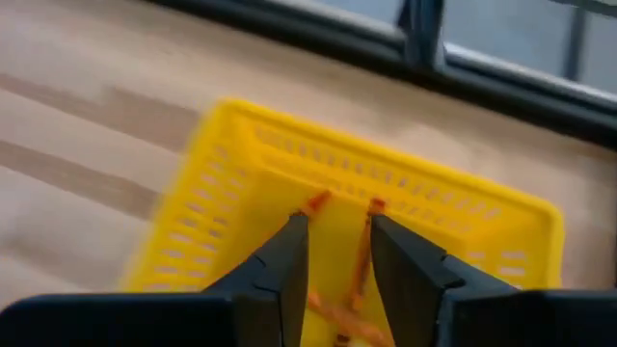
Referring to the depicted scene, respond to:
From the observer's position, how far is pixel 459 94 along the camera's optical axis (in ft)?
0.659

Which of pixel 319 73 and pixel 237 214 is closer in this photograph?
pixel 237 214

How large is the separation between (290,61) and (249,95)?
0.125ft

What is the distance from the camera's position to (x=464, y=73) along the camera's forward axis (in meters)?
0.191

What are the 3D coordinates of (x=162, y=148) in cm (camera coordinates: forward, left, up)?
(19.2, 9.4, 1.5)

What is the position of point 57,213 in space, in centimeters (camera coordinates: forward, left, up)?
(17.9, 14.9, -2.3)

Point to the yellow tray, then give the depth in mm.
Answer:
(241, 183), 172 mm

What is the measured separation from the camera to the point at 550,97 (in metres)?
0.191

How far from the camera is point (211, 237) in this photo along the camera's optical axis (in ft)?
0.514

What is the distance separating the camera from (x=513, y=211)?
0.437 ft

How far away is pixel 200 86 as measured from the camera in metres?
0.207

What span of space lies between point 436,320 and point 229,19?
0.222 meters

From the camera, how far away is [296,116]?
0.201 m

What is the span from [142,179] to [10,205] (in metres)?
0.075

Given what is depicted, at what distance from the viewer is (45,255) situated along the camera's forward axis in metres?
0.171

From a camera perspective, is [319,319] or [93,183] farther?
[93,183]

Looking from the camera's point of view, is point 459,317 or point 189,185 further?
point 189,185

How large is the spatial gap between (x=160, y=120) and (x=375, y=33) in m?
0.150
